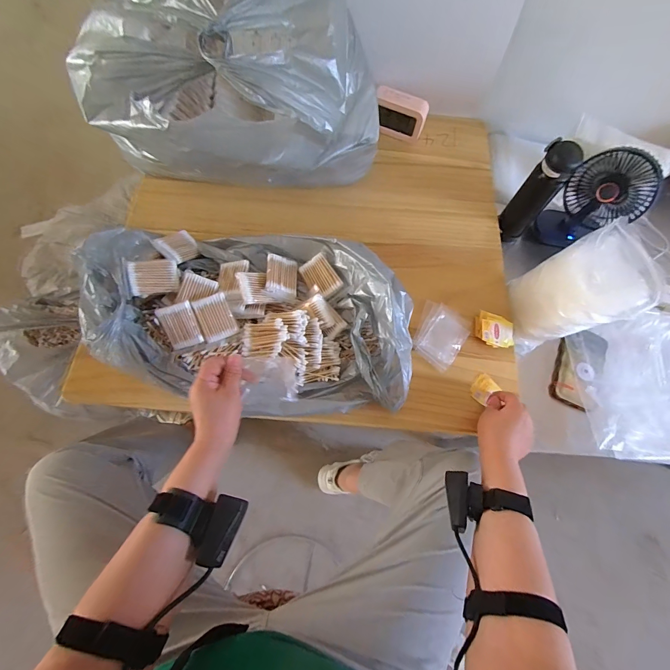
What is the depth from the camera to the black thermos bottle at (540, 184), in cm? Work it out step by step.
Edges: (576, 142), (501, 240)
Real size across the line of sight ≈ 24.6 cm
Size in pixels = √((576 − 501)² + (240 − 142)²) = 123 px
Focal length ≈ 340 px
Distance from the camera = focal length × real size / size in pixels = 340 × 24.6 / 123 = 68.0 cm
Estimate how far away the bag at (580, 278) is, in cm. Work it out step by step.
Edges: (511, 314), (669, 248)
Real size across the line of sight ≈ 29.6 cm
Size in pixels = √((669 − 511)² + (314 − 248)²) = 171 px
Distance from the camera = focal length × real size / size in pixels = 340 × 29.6 / 171 = 58.9 cm
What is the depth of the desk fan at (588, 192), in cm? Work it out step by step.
Edges: (529, 231), (663, 180)
Real size across the line of sight ≈ 29.7 cm
Size in pixels = √((663 − 529)² + (231 − 180)²) = 143 px
Distance from the camera = focal length × real size / size in pixels = 340 × 29.7 / 143 = 70.6 cm
